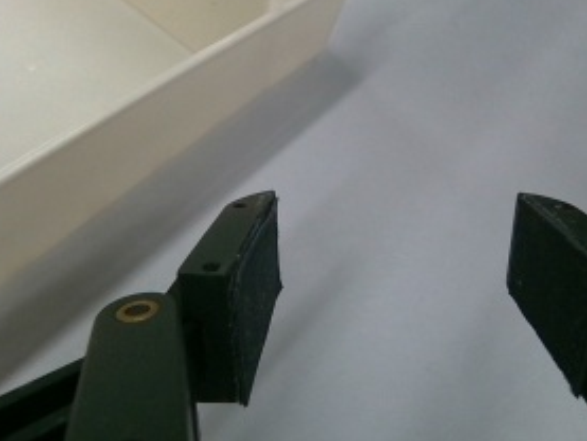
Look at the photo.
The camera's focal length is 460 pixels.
Prompt: The spot at pixel (x=405, y=117) is less than 10cm from camera, true?
Response: No.

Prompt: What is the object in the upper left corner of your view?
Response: A cream-coloured tray or box

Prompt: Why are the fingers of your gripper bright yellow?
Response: They aren't yellow; my gripper's fingers are black.

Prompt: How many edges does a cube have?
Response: A cube has twelve edges.

Prompt: Checking: how far is the white sheet near (x=410, y=285) from my camera right now? Give it in centimetres. No need to be exact.
Response: 17cm.

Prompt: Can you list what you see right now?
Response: I see part of a pale, straight-sided container, a light greyish-white surface, and the two dark fingers of my gripper.

Prompt: Please compute the straight-line distance between the spot at pixel (x=486, y=15) and the white sheet near (x=410, y=285). Give it in centimetres. No need to be exact.
Response: 18cm.

Prompt: how far away is the spot at pixel (x=54, y=20) from the camera in this shot
Give it in centimetres. No need to be exact.
Response: 19cm.

